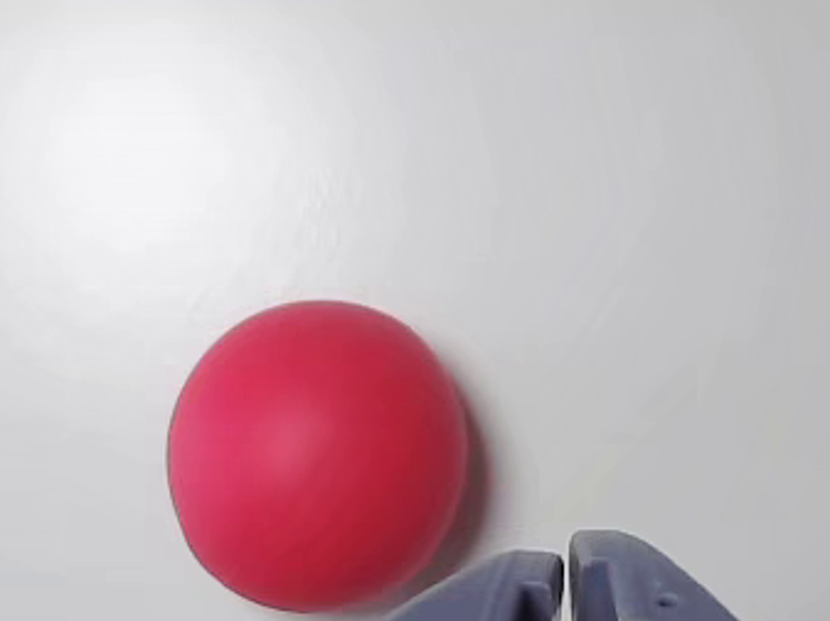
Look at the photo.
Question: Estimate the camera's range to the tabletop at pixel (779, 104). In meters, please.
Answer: ~0.305 meters

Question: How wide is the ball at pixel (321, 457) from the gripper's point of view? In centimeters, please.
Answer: ~5.6 centimeters

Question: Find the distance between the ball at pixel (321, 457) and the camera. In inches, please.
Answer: ~9.2 inches

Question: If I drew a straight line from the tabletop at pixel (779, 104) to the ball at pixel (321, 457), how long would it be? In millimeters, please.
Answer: ~141 millimeters

